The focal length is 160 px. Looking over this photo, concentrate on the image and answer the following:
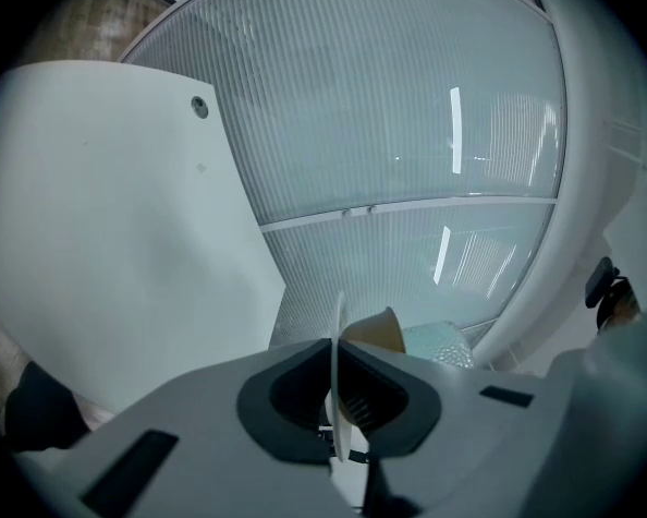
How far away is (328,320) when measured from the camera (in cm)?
99.8

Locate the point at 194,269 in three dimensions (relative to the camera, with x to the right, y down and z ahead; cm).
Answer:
(-26.5, 2.0, 29.2)

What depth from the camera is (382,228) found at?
0.641 m

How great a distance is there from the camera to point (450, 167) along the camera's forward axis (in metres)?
0.475

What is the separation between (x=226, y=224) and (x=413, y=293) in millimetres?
935

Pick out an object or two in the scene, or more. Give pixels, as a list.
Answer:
- tan bowl [379, 330]

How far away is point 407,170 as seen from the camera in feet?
1.665

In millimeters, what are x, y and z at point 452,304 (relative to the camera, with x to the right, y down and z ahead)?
(864, 306, 897)

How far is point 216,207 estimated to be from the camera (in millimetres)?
368

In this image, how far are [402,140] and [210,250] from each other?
654mm

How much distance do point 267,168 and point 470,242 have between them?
963 mm

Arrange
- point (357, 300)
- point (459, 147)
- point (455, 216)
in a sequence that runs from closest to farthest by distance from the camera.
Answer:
point (459, 147) < point (455, 216) < point (357, 300)

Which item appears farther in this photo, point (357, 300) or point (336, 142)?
point (357, 300)

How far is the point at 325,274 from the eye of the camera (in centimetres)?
79.2

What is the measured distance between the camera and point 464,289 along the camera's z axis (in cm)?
81.8

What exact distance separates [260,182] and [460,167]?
758 millimetres

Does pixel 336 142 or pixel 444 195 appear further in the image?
pixel 444 195

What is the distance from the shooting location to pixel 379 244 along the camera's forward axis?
27.03 inches
